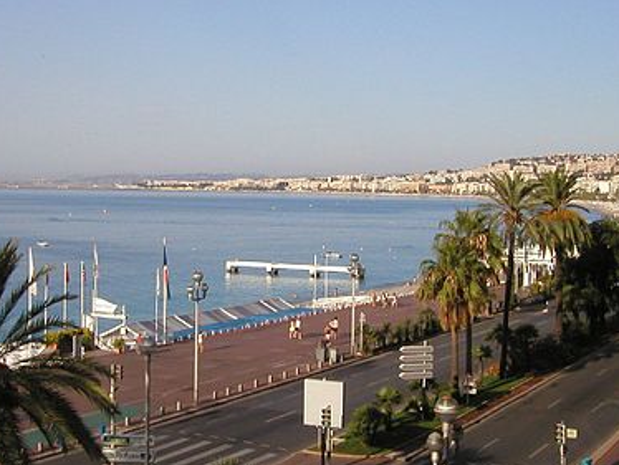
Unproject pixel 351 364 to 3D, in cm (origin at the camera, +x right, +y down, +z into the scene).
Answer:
(204, 644, 4682)

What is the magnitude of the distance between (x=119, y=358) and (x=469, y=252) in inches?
768

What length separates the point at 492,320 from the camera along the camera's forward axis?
61.9 m

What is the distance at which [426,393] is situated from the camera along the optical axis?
36.1 metres

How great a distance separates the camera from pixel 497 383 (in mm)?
40709

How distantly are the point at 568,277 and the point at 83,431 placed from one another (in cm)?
3806

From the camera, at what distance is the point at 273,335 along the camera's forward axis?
5818 centimetres

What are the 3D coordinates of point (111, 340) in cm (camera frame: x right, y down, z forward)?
(-1176, 640, 5663)

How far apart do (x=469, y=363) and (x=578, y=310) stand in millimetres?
14648

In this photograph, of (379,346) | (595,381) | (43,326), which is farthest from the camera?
(379,346)

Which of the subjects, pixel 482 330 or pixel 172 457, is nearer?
pixel 172 457

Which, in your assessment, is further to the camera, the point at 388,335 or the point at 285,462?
the point at 388,335

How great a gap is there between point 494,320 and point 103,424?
1377 inches

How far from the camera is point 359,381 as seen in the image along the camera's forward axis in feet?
139

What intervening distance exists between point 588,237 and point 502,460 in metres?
21.2

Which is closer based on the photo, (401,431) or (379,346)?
(401,431)

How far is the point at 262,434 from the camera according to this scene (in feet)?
106

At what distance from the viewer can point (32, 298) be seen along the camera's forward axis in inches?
2811

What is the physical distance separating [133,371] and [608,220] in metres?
30.1

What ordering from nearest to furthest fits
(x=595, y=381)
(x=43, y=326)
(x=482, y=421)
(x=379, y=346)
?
(x=43, y=326)
(x=482, y=421)
(x=595, y=381)
(x=379, y=346)

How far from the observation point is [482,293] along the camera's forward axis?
36586mm

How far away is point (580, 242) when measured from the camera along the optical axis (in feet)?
150

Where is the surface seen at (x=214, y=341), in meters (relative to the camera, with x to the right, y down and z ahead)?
(-5.44, 6.24, 54.61)
